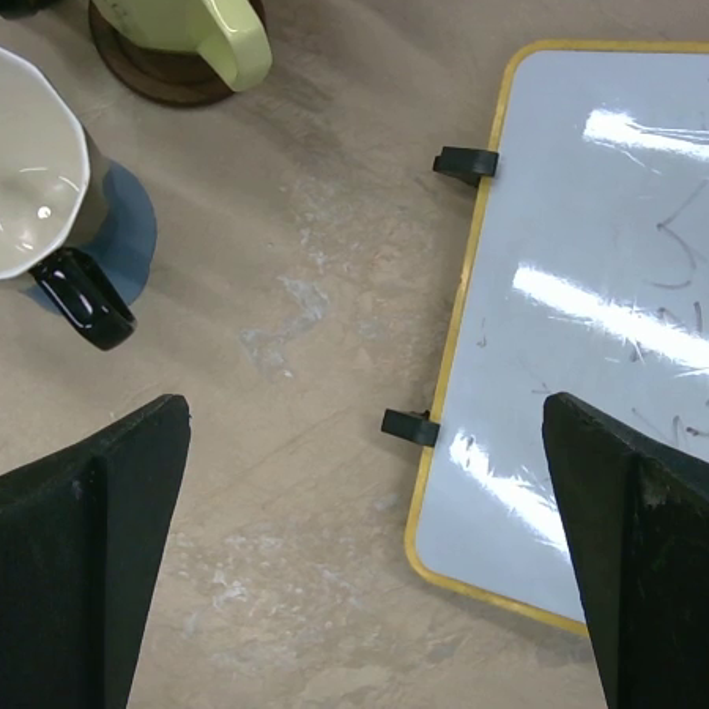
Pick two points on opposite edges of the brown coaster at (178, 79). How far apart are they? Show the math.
Actual span: about 6.9 cm
Edges: (94, 37), (217, 100)
Span in the image = sqrt((217 - 94)^2 + (100 - 37)^2) = 138 px
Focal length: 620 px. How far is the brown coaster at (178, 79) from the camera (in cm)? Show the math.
Depth = focal length * actual span / span in the image = 620 * 6.9 / 138 = 31.0 cm
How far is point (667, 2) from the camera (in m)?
0.393
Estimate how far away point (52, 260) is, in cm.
22.3
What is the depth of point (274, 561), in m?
0.345
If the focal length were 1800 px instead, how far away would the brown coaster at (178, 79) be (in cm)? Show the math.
Depth = focal length * actual span / span in the image = 1800 * 6.9 / 138 = 90.0 cm
